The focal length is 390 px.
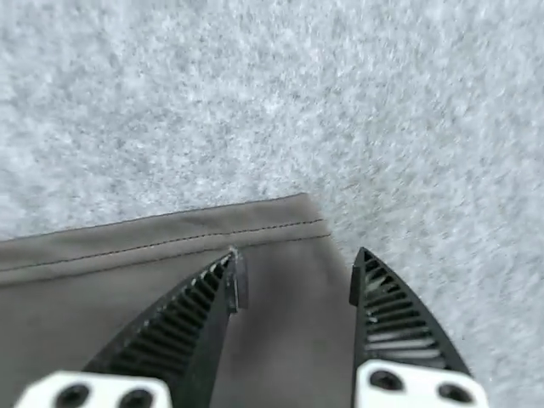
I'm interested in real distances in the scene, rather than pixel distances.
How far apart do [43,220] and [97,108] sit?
0.155 ft

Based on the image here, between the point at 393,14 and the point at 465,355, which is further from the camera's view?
the point at 465,355

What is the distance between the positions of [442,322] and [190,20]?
187 mm

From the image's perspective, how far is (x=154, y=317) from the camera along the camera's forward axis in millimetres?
95

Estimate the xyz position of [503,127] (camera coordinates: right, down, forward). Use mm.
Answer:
(116, -34, 187)

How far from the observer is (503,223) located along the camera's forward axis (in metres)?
0.20

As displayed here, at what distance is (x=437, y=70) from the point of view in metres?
0.17

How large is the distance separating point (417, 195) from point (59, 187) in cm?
15.4

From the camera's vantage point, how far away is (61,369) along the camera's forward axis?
0.16m

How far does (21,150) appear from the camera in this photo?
0.465ft

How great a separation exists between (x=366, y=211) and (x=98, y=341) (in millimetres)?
129

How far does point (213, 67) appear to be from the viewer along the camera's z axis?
15.1cm

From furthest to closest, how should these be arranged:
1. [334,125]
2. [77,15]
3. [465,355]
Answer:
[465,355] → [334,125] → [77,15]

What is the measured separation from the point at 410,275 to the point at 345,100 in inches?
3.59

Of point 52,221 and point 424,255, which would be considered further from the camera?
point 424,255

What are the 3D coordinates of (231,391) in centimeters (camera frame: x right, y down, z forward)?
(-1.4, 8.6, 17.4)

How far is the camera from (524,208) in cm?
19.9

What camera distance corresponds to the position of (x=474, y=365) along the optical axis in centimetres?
21.1

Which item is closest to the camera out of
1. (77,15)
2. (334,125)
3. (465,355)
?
(77,15)

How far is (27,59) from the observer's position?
137 millimetres

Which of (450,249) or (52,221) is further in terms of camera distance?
(450,249)

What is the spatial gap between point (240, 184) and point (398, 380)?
0.337ft

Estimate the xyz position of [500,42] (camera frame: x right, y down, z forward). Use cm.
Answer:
(10.9, -7.2, 17.8)
